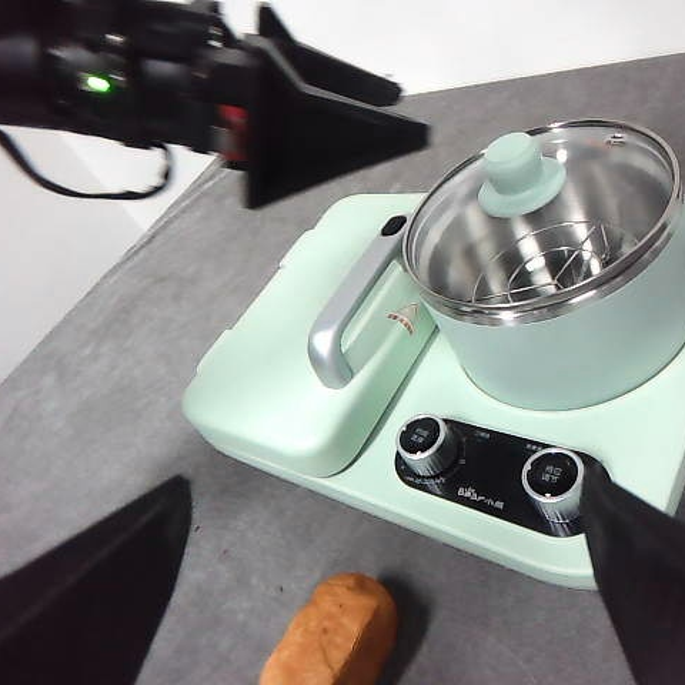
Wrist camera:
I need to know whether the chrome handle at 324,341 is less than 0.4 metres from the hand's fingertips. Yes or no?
Yes.
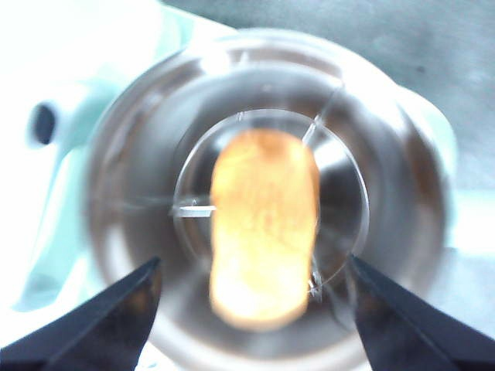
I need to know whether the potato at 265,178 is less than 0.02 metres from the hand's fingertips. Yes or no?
No.
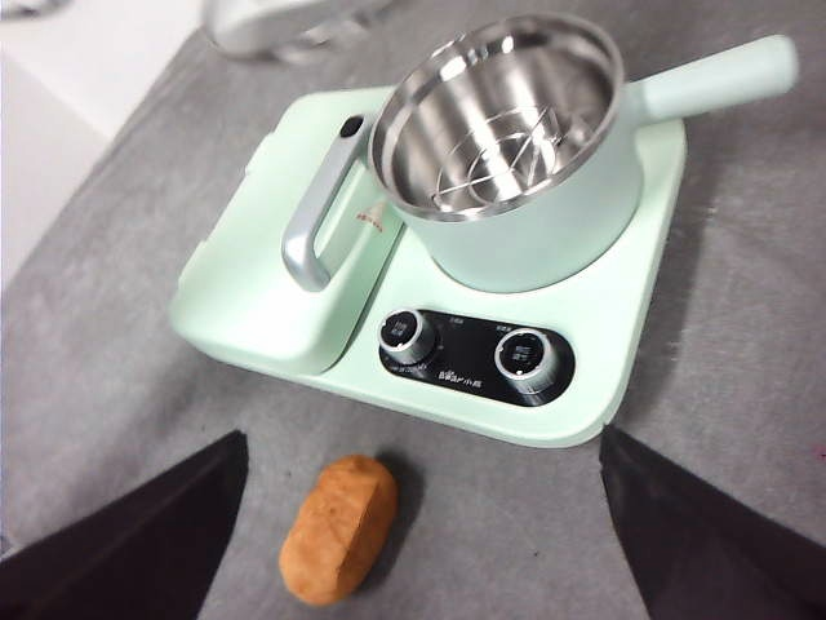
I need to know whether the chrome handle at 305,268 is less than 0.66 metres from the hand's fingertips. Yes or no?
Yes.
